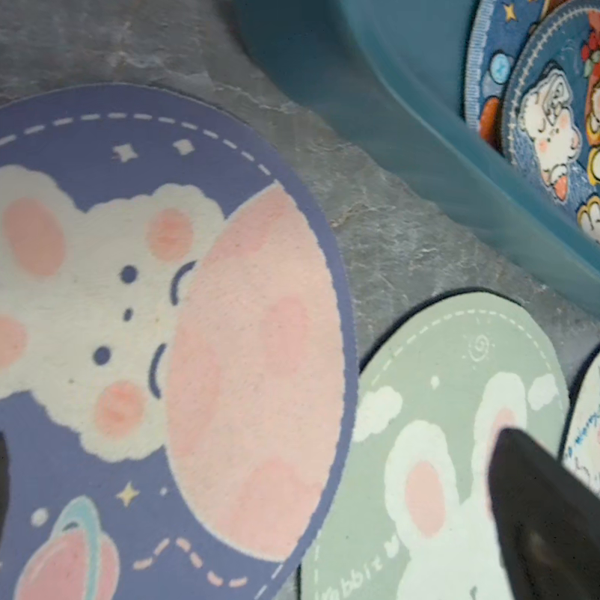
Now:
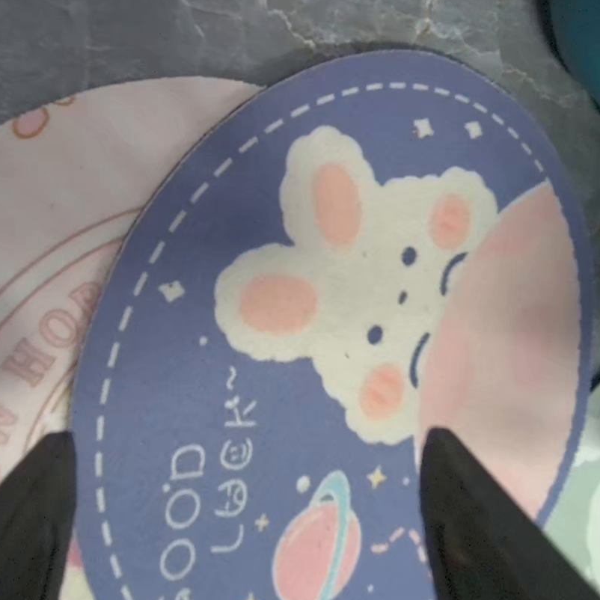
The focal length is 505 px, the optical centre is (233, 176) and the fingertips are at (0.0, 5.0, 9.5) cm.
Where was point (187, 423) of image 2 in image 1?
out of view
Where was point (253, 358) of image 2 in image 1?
out of view
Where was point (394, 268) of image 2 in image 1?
[113, 288]
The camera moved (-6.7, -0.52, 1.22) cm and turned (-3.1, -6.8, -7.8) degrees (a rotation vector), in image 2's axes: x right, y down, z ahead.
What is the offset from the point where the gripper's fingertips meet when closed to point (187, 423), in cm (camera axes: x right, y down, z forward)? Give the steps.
In image 1: out of view, so can't triangulate
Estimated depth ≈ 12.8 cm
Right of the camera ≈ -1.2 cm
Down from the camera ≈ 5.9 cm
Offset = (right, down, depth) - fingertips = (-1.2, 5.9, 12.8) - (0.0, 5.0, 9.5) = (-1.2, 0.9, 3.3) cm
Between the fingers? no
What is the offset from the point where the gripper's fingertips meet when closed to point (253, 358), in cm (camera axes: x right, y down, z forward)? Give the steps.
In image 1: out of view, so can't triangulate
Estimated depth ≈ 13.3 cm
Right of the camera ≈ 0.5 cm
Down from the camera ≈ 4.5 cm
Offset = (right, down, depth) - fingertips = (0.5, 4.5, 13.3) - (0.0, 5.0, 9.5) = (0.5, -0.5, 3.8) cm
Between the fingers? no
